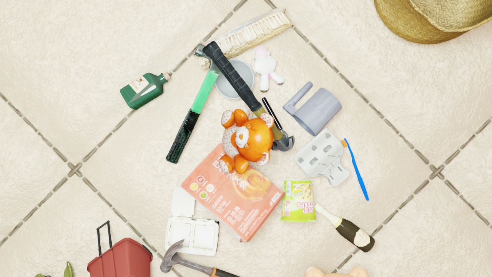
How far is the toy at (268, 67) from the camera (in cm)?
94.8
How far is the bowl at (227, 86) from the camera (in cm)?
95.2
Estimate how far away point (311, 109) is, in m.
0.90
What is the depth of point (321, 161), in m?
0.90
